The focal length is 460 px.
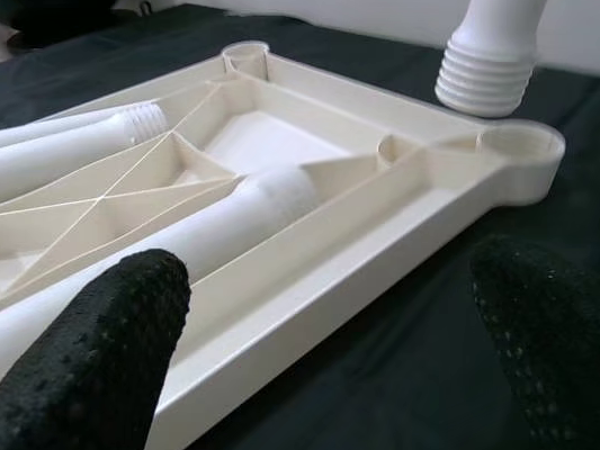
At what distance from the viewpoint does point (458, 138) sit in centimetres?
31.7

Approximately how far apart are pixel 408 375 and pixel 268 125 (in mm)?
277

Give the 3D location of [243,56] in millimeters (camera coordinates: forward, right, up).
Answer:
(507, -62, 187)

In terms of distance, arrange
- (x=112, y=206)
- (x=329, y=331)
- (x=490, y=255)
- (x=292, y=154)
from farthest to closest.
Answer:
1. (x=292, y=154)
2. (x=112, y=206)
3. (x=329, y=331)
4. (x=490, y=255)

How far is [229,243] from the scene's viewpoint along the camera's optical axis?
23.8 cm

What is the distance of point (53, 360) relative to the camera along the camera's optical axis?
0.201 feet

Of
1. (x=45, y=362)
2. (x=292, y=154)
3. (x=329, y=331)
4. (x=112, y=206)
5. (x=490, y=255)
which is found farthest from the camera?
(x=292, y=154)

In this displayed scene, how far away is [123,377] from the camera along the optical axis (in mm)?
68

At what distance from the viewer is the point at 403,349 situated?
217 mm

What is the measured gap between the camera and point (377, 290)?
0.237 metres

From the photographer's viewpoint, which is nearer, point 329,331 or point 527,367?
point 527,367

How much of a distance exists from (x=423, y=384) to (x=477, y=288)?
122 mm

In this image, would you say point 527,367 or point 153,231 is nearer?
point 527,367

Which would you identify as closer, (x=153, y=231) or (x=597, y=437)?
(x=597, y=437)

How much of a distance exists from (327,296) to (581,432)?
14.8 centimetres

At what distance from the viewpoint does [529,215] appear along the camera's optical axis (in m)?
0.284

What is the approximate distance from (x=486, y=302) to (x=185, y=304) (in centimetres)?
6.3

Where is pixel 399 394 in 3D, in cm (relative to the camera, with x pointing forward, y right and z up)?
(19.9, 4.3, -7.4)

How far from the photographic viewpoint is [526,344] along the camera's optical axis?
0.078 metres

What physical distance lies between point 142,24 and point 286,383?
77.2cm

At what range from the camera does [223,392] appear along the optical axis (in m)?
0.189

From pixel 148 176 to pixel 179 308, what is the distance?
25.7cm

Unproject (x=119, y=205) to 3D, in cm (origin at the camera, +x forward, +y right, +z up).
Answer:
(29.3, -11.5, 1.3)
